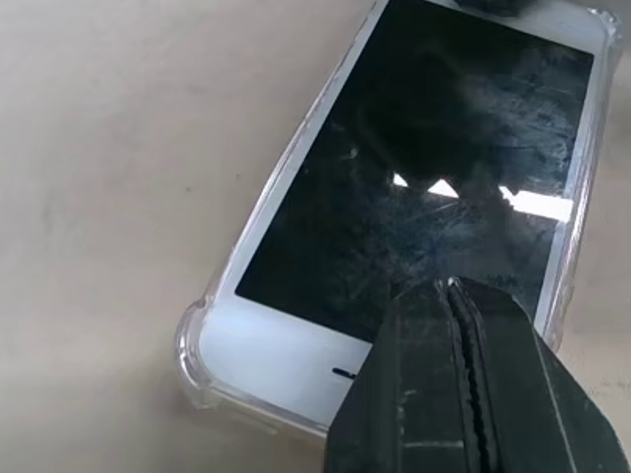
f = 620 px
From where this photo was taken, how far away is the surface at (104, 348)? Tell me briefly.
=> In camera coordinates, the surface at (104, 348) has a depth of 11.0 centimetres.
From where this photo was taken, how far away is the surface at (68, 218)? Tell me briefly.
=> In camera coordinates, the surface at (68, 218) has a depth of 12.6 centimetres.
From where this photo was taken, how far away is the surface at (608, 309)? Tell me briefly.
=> In camera coordinates, the surface at (608, 309) has a depth of 10.0 centimetres.
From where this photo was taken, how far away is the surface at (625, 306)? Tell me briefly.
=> In camera coordinates, the surface at (625, 306) has a depth of 10.0 centimetres.
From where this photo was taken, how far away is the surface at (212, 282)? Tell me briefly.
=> In camera coordinates, the surface at (212, 282) has a depth of 11.3 centimetres.
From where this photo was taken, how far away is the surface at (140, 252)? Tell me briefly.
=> In camera coordinates, the surface at (140, 252) has a depth of 11.9 centimetres.
